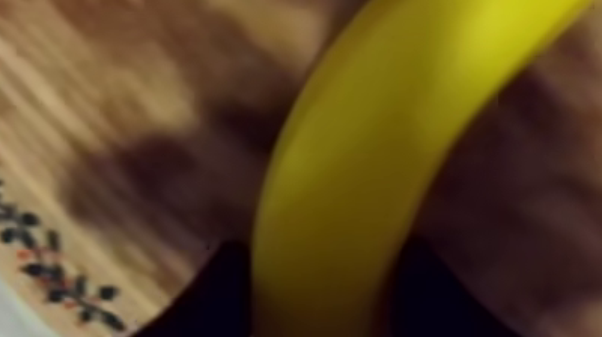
the banana at pixel (426, 136) z-depth - 4.0 inches
front-most of the point at (402, 32), the board at pixel (95, 91) - the point at (402, 32)
deeper of the point at (577, 85) and the point at (104, 190) - the point at (104, 190)
the point at (483, 158) depth estimate - 5.1 inches
the point at (80, 232) observed depth - 6.3 inches
camera depth of the point at (211, 218) - 6.0 inches
estimated depth of the point at (47, 72) - 5.8 inches
